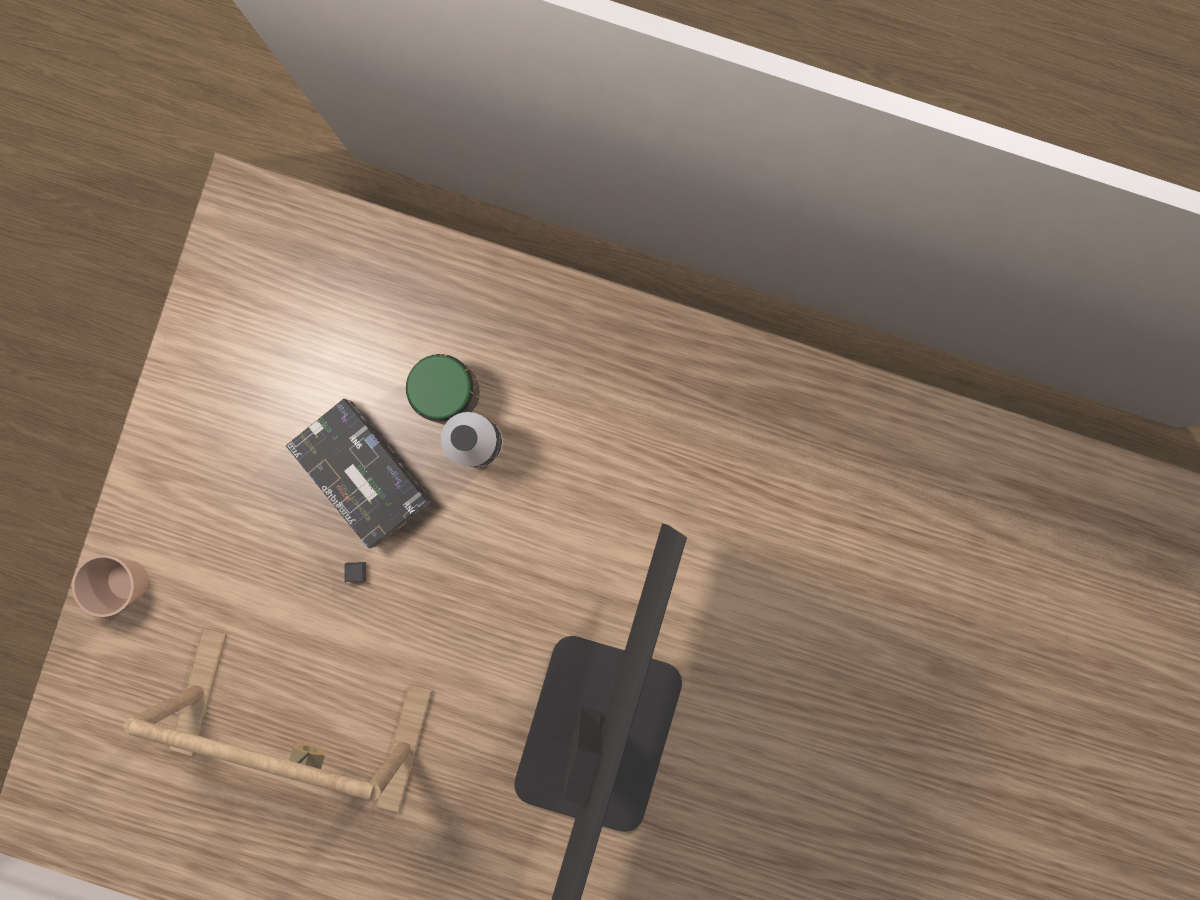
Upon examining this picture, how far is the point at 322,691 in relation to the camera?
1.729m

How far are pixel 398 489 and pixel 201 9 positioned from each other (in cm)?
128.5

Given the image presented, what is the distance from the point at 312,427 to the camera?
1676mm

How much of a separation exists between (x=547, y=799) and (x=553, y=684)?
145 mm

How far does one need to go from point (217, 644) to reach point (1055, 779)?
1078 mm

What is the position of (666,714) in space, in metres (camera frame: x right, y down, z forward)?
(0.084, 0.335, 1.718)

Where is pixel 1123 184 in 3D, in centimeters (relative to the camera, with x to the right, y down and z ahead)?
(49.9, -25.3, 129.4)

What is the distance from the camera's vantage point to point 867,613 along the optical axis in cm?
173.0

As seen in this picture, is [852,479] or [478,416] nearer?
[478,416]

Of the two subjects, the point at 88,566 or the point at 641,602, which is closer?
the point at 641,602

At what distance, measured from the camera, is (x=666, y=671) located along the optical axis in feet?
5.640

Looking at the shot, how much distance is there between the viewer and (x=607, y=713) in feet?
5.156

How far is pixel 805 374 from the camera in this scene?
5.699 ft

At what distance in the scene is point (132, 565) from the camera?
5.511ft

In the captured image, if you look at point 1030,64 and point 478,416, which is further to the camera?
point 1030,64

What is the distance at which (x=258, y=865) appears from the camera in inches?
67.87

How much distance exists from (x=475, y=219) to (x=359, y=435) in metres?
0.911
